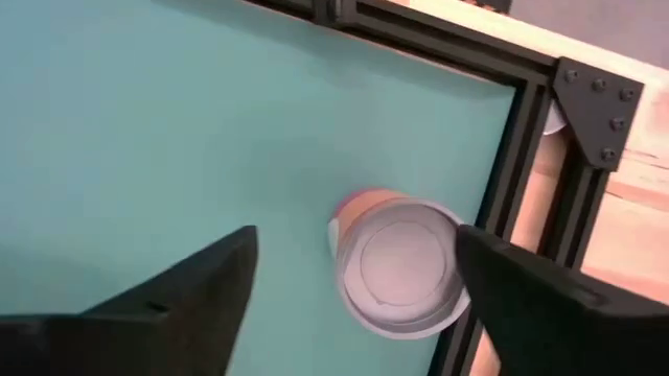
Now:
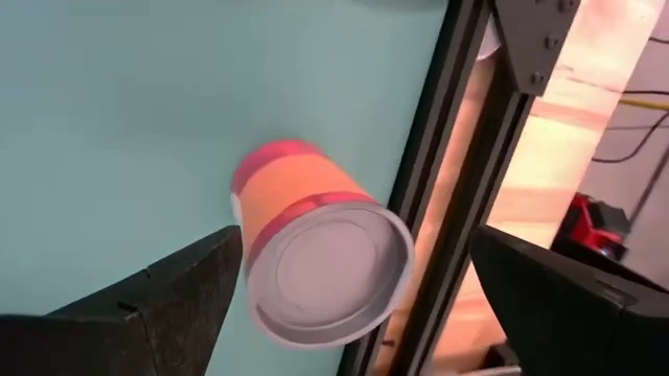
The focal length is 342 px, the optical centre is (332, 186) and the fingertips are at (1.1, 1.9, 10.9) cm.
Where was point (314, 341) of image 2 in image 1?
[397, 331]
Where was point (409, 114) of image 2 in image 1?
[483, 177]
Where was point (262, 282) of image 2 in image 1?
[349, 273]
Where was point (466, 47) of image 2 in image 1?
[532, 125]
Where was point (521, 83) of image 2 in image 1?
[591, 157]
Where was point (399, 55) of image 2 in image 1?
[473, 129]
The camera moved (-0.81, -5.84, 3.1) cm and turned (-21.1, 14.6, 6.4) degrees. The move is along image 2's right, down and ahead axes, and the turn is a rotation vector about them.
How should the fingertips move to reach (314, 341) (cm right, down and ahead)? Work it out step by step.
Match in image 1: (397, 331)
Lens distortion: small
With the camera's turn undone = (397, 331) rotated by (21.1, -14.6, -6.4) degrees = (314, 193)
Disparity in y = 193 - 341 = -148 px
Pixels from centre = 193 - 186 = 7 px
Depth = (focal length · move down - pixels from centre · move ahead) / disparity = (342 · (-5.84) - 7 · 3.1) / (-148) = (-1997.28 - 21.7) / (-148) = -2018.98 / (-148) = 13.6 cm
Right of the camera = (x - centre x) · depth / focal length = (314 - 332) · 13.6 / 342 = -0.7 cm
Down from the camera = (y - centre y) · depth / focal length = (341 - 186) · 13.6 / 342 = 6.2 cm
From the fingertips = (right, down, depth) - fingertips = (-0.7, 6.2, 13.6) - (1.1, 1.9, 10.9) = (-1.8, 4.3, 2.7) cm
Is that point where the fingertips would close? no
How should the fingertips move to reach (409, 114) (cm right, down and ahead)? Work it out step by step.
Match in image 1: (483, 177)
Lens distortion: small
With the camera's turn undone = (483, 177) rotated by (21.1, -14.6, -6.4) degrees = (386, 36)
Disparity in y = 36 - 114 = -78 px
Pixels from centre = 36 - 186 = -150 px
Depth = (focal length · move down - pixels from centre · move ahead) / disparity = (342 · (-5.84) - (-150) · 3.1) / (-78) = (-1997.28 - (-465)) / (-78) = -1532.28 / (-78) = 19.6 cm
Right of the camera = (x - centre x) · depth / focal length = (409 - 332) · 19.6 / 342 = 4.4 cm
Down from the camera = (y - centre y) · depth / focal length = (114 - 186) · 19.6 / 342 = -4.1 cm
From the fingertips = (right, down, depth) - fingertips = (4.4, -4.1, 19.6) - (1.1, 1.9, 10.9) = (3.3, -6.0, 8.7) cm
Is that point where the fingertips would close? no
